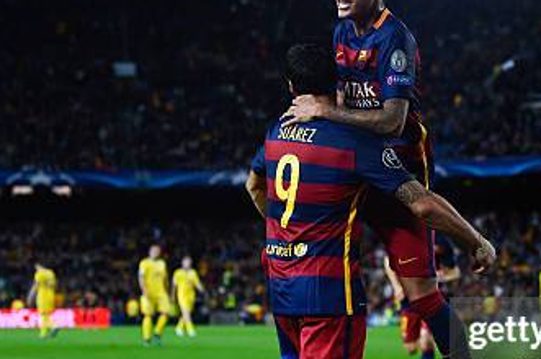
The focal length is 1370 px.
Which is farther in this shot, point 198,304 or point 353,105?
point 198,304

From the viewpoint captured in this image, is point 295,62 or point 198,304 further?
point 198,304

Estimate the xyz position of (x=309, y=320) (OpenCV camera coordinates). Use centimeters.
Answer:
(18, 65, 628)

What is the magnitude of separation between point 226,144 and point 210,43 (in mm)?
6247

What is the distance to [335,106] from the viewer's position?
636cm

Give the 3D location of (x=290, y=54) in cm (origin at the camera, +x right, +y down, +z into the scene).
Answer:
(9, -59, 652)

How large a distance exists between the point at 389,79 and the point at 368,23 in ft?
1.35

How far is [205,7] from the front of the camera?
196 ft

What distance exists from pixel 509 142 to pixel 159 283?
21.0 meters

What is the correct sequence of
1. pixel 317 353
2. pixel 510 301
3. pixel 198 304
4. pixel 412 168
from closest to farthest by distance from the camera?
1. pixel 317 353
2. pixel 412 168
3. pixel 510 301
4. pixel 198 304

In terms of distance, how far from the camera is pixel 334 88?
6.37 m

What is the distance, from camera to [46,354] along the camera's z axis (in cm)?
2669

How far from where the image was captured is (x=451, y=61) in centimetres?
5476

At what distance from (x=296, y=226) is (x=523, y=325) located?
14.7 meters

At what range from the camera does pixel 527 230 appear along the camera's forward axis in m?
50.9

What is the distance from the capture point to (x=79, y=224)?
55774mm

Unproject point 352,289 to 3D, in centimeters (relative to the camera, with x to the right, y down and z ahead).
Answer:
(37, 51, 628)

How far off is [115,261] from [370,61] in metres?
46.7

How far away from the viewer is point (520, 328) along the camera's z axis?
71.3 feet

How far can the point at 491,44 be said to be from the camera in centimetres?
5431

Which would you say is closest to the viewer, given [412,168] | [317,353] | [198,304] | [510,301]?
[317,353]

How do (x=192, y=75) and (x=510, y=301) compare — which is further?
(x=192, y=75)

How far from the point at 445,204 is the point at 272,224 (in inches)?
32.9
